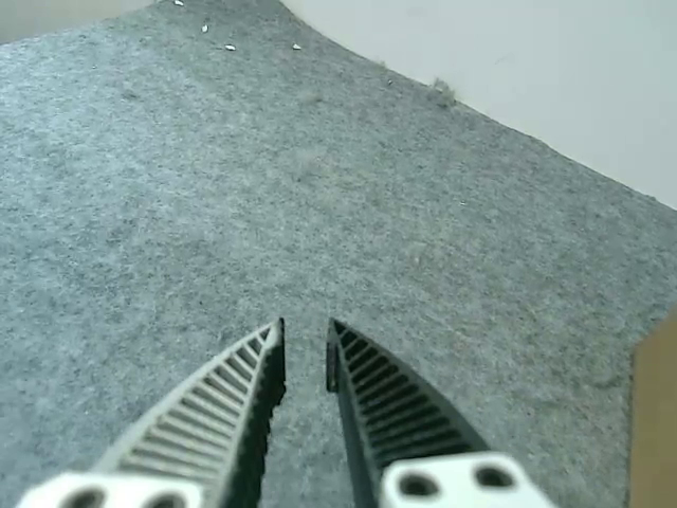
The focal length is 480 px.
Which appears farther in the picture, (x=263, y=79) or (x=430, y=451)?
(x=263, y=79)

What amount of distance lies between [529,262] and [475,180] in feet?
0.299

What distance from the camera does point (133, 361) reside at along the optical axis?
23.0cm

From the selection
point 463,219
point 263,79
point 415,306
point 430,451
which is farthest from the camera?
point 263,79

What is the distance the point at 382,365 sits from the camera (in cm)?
11.3

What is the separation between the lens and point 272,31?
505 millimetres

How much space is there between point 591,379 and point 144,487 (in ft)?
0.886

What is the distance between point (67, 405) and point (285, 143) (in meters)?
0.242

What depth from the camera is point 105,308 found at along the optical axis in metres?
0.247

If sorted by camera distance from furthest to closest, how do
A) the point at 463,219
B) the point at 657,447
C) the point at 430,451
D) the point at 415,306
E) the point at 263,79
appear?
the point at 263,79 → the point at 463,219 → the point at 415,306 → the point at 657,447 → the point at 430,451

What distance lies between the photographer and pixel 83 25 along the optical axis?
0.451m

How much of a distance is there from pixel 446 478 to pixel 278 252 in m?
0.233

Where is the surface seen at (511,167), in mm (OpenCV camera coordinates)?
(151, -77, 415)

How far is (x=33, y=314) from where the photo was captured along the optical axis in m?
0.238

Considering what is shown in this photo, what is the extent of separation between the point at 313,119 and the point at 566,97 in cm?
22.6

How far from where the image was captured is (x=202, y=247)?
287mm

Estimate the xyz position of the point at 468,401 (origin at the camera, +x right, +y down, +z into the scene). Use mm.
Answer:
(68, 75, 249)

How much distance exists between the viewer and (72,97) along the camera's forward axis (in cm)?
36.8

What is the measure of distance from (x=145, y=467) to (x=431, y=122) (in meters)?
0.415

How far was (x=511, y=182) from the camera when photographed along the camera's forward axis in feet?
1.310

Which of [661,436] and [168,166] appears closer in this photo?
[661,436]

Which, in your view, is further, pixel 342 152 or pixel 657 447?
pixel 342 152

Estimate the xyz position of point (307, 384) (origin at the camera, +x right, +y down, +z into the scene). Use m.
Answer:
(-0.015, 0.064, 0.238)
